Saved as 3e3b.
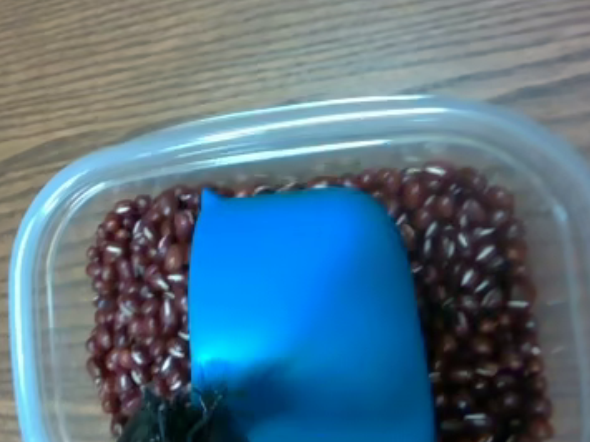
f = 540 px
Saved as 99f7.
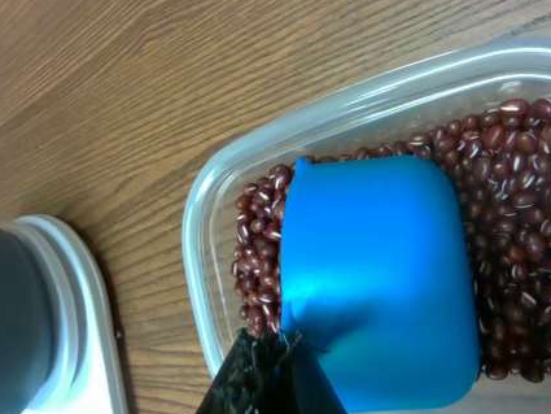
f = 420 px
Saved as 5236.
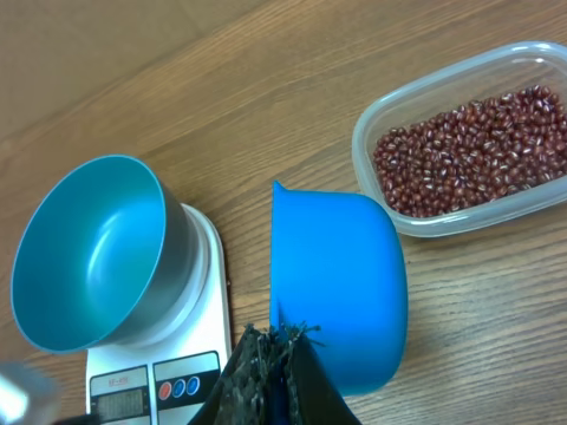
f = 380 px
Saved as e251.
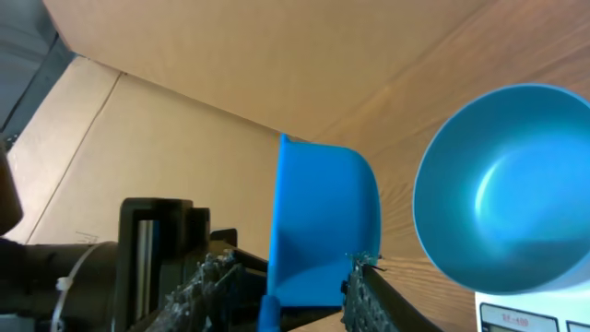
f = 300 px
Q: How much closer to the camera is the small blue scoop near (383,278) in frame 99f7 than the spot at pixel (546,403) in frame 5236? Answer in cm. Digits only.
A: 13.2
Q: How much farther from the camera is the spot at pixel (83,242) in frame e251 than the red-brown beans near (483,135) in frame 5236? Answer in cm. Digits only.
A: 47.0
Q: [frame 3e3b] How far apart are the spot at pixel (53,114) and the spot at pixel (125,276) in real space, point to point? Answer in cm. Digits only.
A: 11.1
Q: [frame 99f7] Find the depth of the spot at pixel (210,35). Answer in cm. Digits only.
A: 24.8
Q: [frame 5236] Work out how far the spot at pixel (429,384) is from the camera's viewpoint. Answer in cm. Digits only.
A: 27.1
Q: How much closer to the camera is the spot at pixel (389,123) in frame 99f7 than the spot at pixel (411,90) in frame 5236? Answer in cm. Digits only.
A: 14.8
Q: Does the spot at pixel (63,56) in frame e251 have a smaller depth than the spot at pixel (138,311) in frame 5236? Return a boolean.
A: False
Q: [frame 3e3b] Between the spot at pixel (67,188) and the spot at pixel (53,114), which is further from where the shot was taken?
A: spot at pixel (53,114)
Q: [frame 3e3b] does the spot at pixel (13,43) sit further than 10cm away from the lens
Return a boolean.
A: True
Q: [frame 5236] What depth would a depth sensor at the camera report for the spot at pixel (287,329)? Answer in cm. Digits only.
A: 8.9
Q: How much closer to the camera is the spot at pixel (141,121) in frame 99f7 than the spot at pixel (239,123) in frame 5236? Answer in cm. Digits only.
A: 15.3
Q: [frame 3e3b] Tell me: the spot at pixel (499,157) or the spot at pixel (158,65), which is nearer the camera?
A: spot at pixel (499,157)
